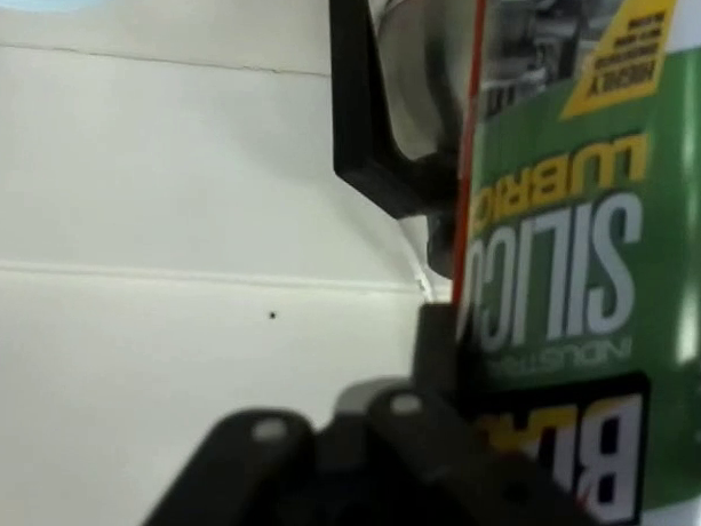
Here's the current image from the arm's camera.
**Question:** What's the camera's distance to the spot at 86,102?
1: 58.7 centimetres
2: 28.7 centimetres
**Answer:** 1

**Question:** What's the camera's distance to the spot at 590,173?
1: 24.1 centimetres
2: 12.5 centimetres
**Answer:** 2

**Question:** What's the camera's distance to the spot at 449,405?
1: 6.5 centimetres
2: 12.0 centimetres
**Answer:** 2

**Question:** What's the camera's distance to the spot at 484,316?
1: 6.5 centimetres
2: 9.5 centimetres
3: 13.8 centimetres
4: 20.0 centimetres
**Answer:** 3

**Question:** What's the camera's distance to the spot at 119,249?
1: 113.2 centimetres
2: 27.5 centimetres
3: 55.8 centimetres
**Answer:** 3

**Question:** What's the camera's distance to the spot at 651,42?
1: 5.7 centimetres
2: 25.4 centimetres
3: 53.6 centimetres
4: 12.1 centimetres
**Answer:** 4

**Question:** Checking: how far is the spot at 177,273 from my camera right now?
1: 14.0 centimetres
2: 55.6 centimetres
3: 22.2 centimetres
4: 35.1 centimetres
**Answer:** 2

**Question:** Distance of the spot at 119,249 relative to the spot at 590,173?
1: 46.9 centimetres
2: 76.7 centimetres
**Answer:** 1

